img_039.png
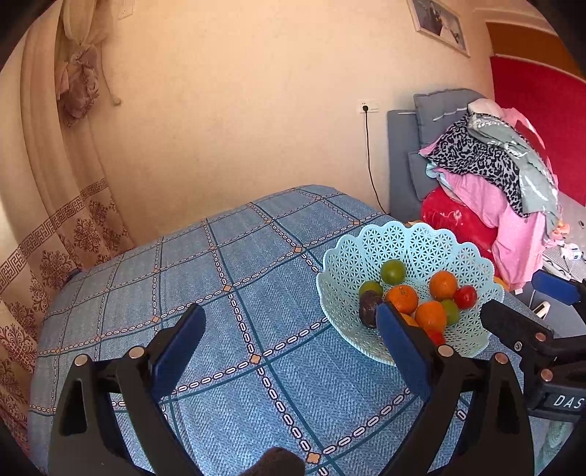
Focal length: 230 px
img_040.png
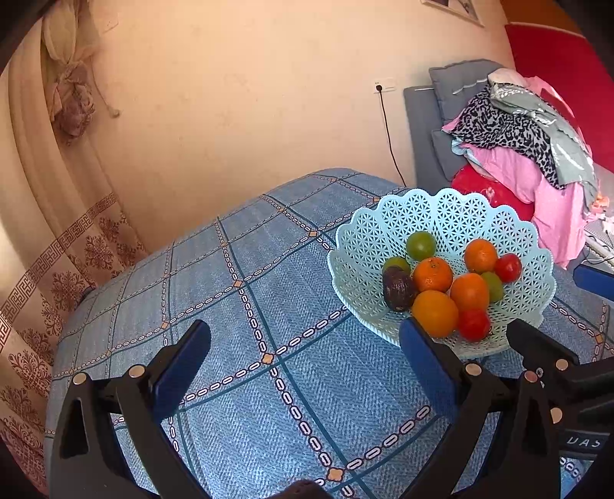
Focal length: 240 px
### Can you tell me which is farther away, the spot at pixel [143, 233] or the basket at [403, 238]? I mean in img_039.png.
That would be the spot at pixel [143, 233].

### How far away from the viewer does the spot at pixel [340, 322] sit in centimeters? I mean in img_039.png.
Around 20.2 cm.

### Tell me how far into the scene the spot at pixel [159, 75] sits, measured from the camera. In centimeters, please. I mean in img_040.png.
67.7 cm or so.

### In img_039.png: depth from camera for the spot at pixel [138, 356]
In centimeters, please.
Maybe 6.1 cm.

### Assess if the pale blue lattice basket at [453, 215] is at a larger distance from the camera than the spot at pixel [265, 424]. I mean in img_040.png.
yes

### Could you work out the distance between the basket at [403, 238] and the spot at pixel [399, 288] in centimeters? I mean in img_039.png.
Close to 10.1 cm.

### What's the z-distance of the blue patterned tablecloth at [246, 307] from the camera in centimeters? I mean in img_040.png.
27.4 cm, roughly.

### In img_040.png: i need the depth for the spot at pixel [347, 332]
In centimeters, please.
It's 20.9 cm away.

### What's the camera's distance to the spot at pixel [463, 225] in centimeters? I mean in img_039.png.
That's 101.0 cm.

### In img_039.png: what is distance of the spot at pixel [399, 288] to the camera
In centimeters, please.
21.7 cm.

